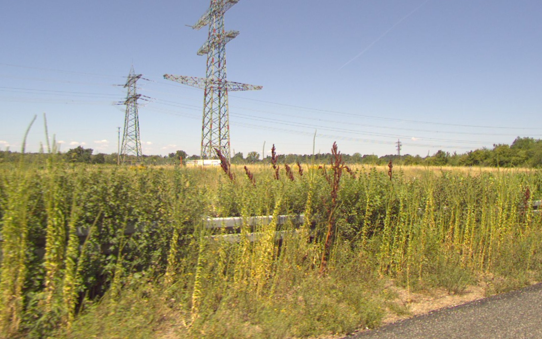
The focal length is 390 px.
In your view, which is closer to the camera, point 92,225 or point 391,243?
point 92,225

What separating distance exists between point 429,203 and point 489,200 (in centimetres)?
186

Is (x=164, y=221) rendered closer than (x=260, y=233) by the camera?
Yes

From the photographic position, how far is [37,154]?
10.8 ft

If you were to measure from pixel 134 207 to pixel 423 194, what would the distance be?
13.5ft

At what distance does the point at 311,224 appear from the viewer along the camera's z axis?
5.25 meters

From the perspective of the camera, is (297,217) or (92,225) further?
(297,217)

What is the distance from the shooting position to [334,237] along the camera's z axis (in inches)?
210

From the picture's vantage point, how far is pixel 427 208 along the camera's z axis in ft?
19.8

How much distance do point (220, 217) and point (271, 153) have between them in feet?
5.84

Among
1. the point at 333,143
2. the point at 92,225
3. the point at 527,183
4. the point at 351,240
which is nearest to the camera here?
the point at 92,225

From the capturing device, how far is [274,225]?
15.0ft

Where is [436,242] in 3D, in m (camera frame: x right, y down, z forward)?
(2.36, 1.00, 5.88)

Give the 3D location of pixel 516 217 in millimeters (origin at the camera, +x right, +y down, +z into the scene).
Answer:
(4180, 785, 7072)

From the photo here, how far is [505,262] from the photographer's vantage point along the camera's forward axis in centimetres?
566

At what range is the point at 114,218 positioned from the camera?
3.80 meters

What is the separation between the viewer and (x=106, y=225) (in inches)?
148

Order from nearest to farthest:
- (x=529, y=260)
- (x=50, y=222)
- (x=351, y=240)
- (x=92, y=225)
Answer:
(x=50, y=222), (x=92, y=225), (x=351, y=240), (x=529, y=260)

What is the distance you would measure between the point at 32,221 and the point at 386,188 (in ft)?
14.7

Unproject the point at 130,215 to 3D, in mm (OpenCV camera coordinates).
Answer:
(-1418, 446, 3896)

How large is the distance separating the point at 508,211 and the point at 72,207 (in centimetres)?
684

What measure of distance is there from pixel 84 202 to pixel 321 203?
9.77 ft

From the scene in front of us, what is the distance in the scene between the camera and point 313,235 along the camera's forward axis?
5.24 metres
